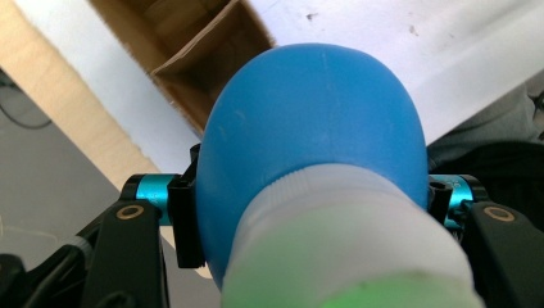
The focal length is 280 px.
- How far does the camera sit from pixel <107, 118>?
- Approximately 39.3 cm.
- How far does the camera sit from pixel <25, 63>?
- Approximately 36.9 cm.
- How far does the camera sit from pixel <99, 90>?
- Approximately 38.2 cm.
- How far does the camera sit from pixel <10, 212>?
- Approximately 113.1 cm.
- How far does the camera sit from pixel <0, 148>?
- Approximately 106.5 cm.
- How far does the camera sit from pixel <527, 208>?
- Approximately 45.4 cm.
